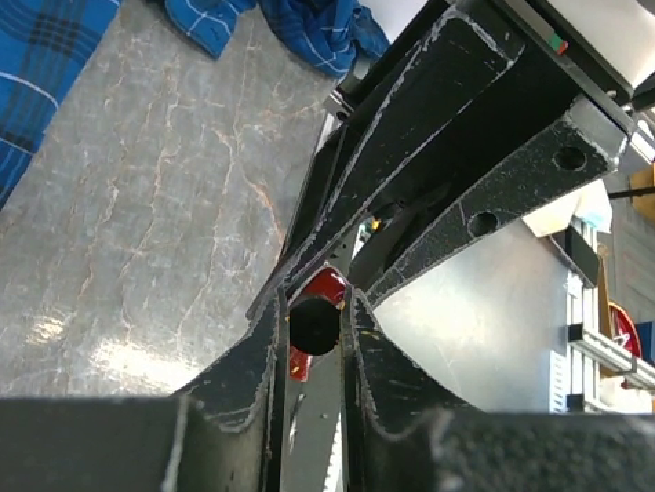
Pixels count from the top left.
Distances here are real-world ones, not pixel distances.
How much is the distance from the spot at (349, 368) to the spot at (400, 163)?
0.085 metres.

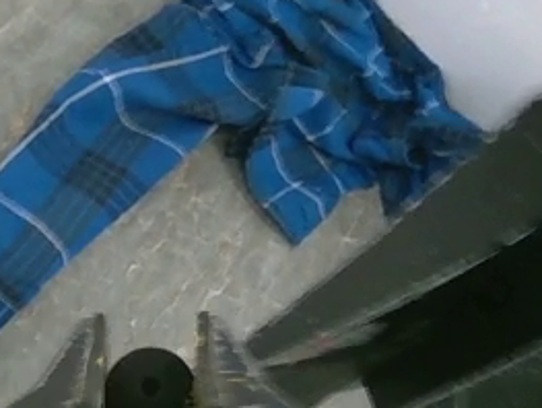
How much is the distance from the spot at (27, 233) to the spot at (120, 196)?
0.079 metres.

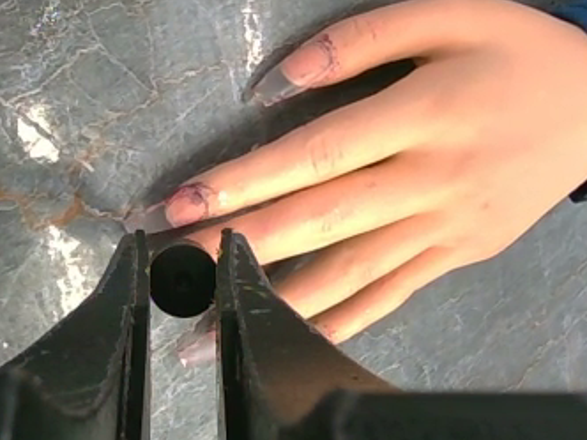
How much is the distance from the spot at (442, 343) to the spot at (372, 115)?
0.116 metres.

